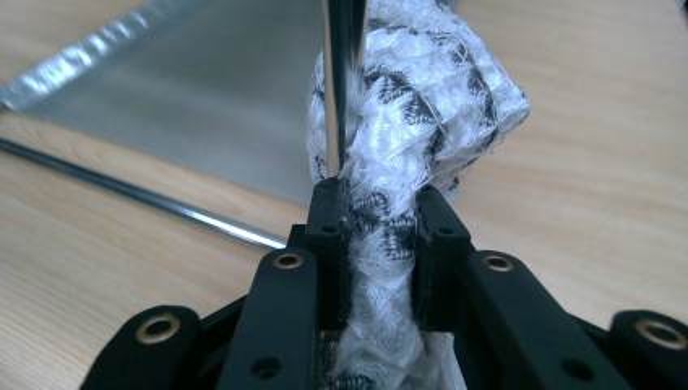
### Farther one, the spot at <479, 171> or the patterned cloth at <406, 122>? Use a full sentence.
Of the two, the spot at <479, 171> and the patterned cloth at <406, 122>, the farther is the spot at <479, 171>.

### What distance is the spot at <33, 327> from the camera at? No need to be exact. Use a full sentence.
The depth of the spot at <33, 327> is 0.15 metres.

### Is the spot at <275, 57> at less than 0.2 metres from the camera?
No

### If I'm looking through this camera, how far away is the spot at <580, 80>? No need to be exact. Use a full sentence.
In this image, the depth of the spot at <580, 80> is roughly 0.28 metres.

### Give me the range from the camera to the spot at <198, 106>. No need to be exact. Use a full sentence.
In this image, the depth of the spot at <198, 106> is roughly 0.24 metres.

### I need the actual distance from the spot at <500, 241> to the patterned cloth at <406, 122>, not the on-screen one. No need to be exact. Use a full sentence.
As the crow flies, the spot at <500, 241> to the patterned cloth at <406, 122> is 0.12 metres.

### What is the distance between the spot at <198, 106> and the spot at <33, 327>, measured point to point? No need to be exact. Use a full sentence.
From the spot at <198, 106> to the spot at <33, 327> it is 0.15 metres.

